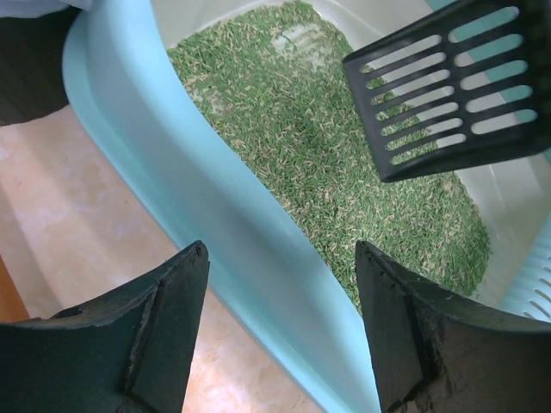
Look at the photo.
Would moving the green litter at (261, 72) a bit to the left, as the camera sees it, bring it sideways closer to the black slotted scoop at (436, 120)? -> No
If the green litter at (261, 72) and the black slotted scoop at (436, 120) were accidentally swapped, on which side of the green litter at (261, 72) would the black slotted scoop at (436, 120) then be, left or right? -> Left
When rendering a z-buffer whose values increase with distance from the camera, which has the smaller value, the green litter at (261, 72) or the black slotted scoop at (436, 120)? -> The black slotted scoop
